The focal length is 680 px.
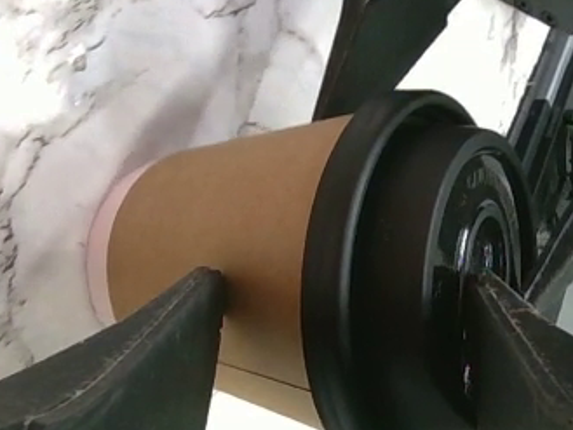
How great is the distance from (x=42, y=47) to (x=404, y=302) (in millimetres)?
119

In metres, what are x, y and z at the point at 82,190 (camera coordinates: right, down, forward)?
(-0.055, -0.007, 0.194)

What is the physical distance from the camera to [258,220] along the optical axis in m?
0.144

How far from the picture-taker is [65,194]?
0.190 meters

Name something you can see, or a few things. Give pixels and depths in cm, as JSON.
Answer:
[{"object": "cup wall", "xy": [237, 235], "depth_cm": 14.8}, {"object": "black lid", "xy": [394, 300], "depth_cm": 12.6}]

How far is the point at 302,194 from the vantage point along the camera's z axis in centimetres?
13.8

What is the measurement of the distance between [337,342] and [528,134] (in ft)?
1.200

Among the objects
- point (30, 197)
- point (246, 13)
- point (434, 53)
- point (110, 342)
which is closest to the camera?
point (110, 342)

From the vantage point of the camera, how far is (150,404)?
0.103m

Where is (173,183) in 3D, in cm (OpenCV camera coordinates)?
(-2.8, -0.8, 17.5)

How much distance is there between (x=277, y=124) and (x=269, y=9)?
0.137 ft

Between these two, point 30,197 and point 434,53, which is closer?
point 30,197

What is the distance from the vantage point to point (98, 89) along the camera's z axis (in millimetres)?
197

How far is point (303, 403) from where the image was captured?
0.140m

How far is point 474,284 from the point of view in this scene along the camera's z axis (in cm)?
13.4

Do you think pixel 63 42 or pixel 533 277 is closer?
pixel 533 277

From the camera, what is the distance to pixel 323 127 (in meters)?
0.151

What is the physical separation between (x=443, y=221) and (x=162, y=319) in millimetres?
56
